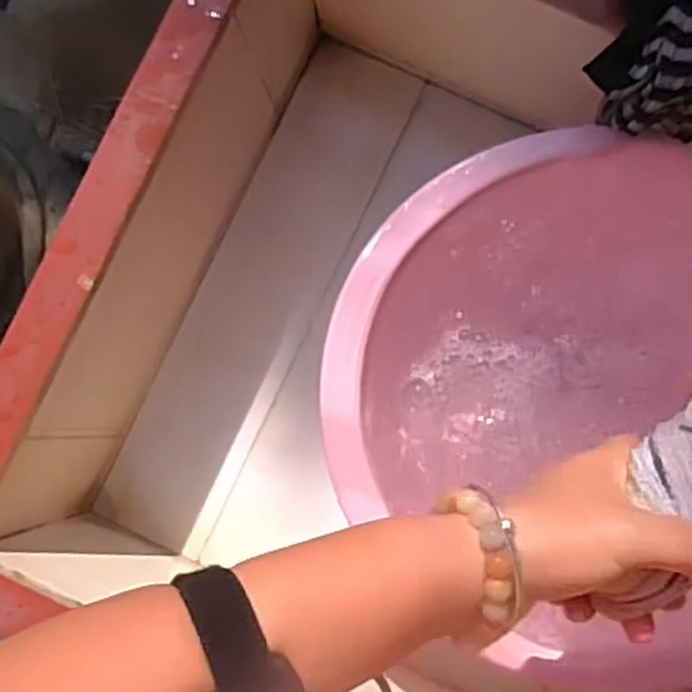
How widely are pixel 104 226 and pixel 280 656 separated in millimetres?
308

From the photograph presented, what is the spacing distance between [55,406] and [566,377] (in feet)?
1.077

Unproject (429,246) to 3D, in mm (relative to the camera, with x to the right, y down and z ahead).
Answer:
(54, -63, 509)

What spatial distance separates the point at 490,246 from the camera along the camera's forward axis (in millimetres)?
508

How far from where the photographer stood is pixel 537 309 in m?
0.504

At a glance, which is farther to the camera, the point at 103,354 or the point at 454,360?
the point at 103,354

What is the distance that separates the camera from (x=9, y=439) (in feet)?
1.566

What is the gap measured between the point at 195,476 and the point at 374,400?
8.65 inches

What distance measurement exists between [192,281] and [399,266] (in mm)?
211

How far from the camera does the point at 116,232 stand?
493 mm

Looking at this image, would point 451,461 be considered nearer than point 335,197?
Yes

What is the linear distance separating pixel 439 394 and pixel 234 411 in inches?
8.86

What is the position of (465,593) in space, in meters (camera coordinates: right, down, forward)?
(0.044, 0.091, 0.287)

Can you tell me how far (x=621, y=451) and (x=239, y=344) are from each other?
37.4cm

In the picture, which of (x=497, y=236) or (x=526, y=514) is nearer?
(x=526, y=514)

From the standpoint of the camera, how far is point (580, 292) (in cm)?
50.3

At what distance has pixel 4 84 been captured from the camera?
1.453m

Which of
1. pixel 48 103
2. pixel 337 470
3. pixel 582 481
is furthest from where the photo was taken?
pixel 48 103

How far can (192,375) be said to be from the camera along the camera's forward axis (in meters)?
0.655

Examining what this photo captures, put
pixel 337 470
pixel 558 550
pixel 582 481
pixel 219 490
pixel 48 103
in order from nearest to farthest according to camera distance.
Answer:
pixel 558 550 < pixel 582 481 < pixel 337 470 < pixel 219 490 < pixel 48 103

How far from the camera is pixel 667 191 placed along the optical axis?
1.633 ft

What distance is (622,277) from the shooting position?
1.648 ft

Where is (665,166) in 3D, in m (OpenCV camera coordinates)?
(0.201, -0.112, 0.496)
